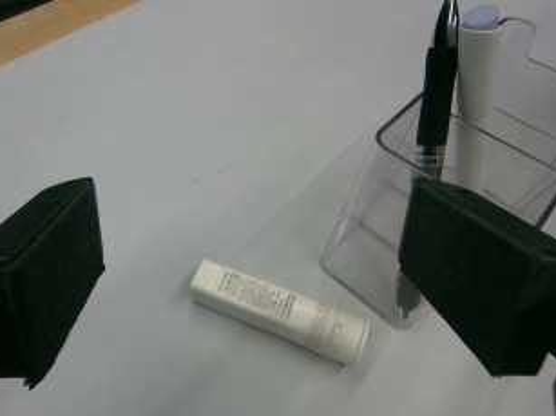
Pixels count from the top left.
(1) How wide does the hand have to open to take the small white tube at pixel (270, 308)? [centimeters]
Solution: 2.2 centimeters
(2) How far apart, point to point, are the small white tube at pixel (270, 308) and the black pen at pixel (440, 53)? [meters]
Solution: 0.130 meters
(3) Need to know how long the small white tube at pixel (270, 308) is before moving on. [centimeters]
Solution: 8.7 centimeters
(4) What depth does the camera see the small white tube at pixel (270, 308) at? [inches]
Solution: 7.5 inches
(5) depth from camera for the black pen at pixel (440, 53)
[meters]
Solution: 0.147 meters
